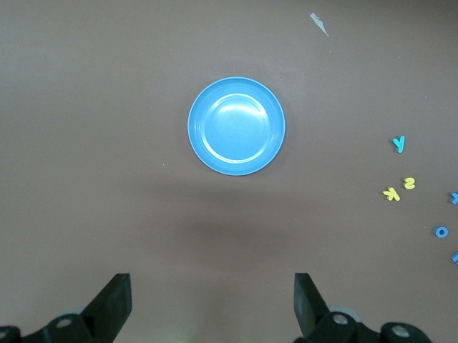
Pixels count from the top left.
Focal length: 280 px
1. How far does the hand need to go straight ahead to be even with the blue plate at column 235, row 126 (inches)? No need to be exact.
17 in
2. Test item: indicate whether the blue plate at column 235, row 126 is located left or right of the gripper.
right
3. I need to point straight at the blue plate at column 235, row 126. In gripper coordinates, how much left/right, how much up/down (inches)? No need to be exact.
right: 1 in; up: 5 in
